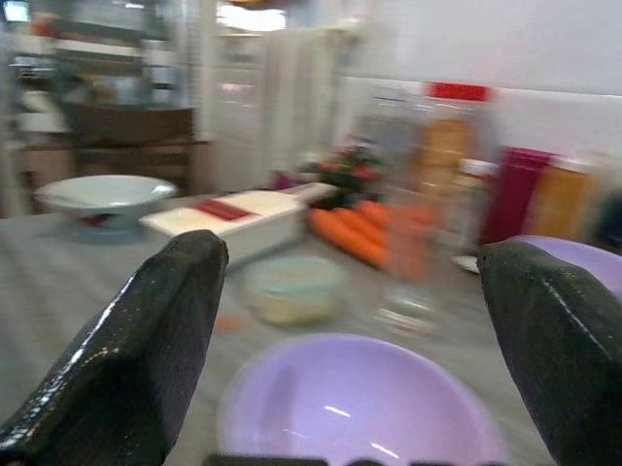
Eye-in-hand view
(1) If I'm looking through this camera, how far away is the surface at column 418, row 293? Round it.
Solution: ~37 cm
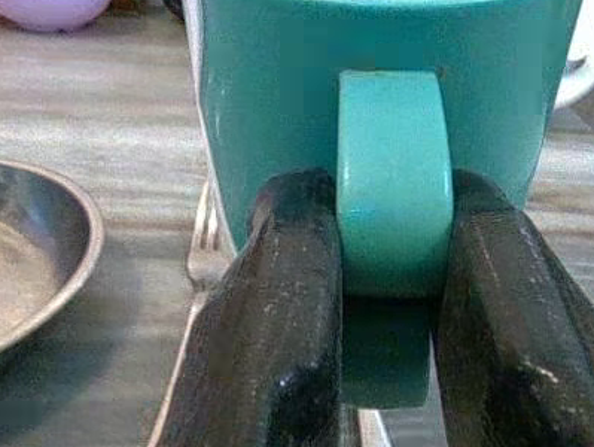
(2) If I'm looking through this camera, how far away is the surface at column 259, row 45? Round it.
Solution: ~9 cm
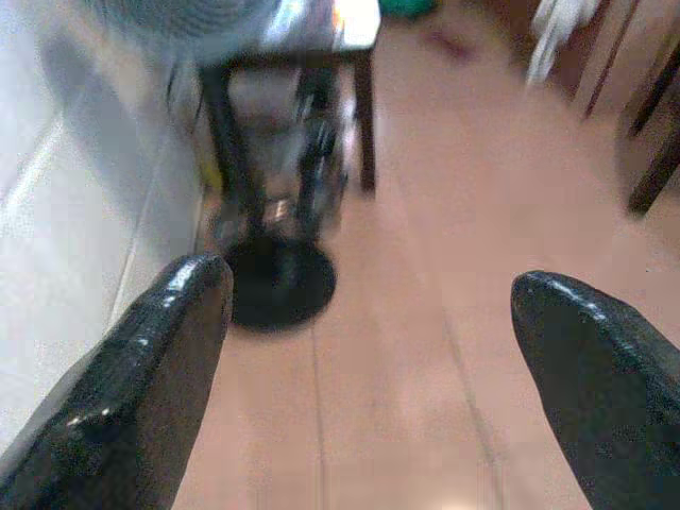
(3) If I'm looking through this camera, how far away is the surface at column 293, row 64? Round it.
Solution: ~86 cm
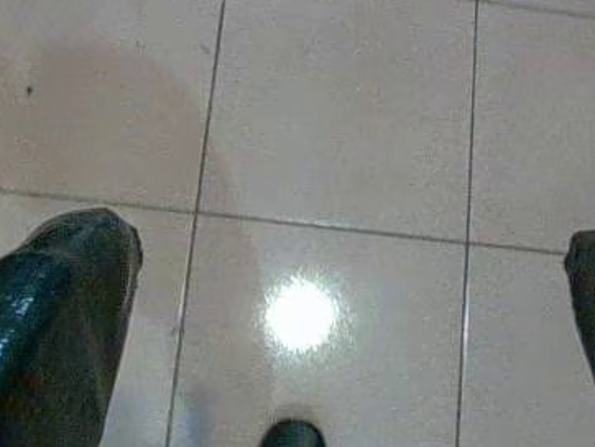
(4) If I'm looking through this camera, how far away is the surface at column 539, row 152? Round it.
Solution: ~71 cm
